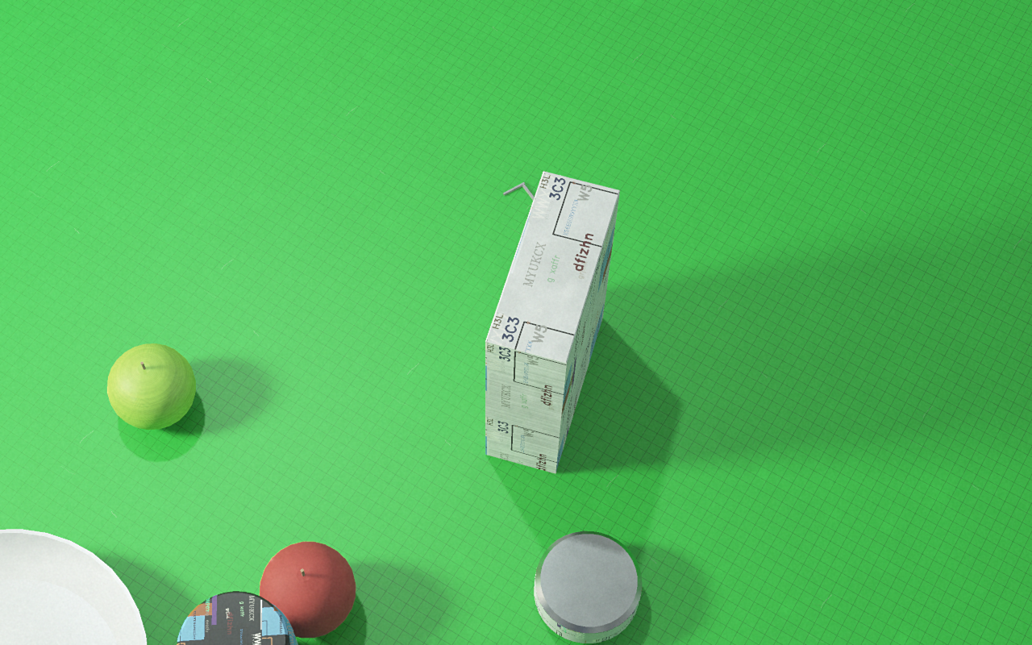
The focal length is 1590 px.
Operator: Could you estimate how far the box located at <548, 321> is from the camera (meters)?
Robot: 1.17 m
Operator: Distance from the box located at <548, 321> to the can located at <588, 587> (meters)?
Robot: 0.23 m
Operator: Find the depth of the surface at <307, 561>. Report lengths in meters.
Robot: 1.22 m
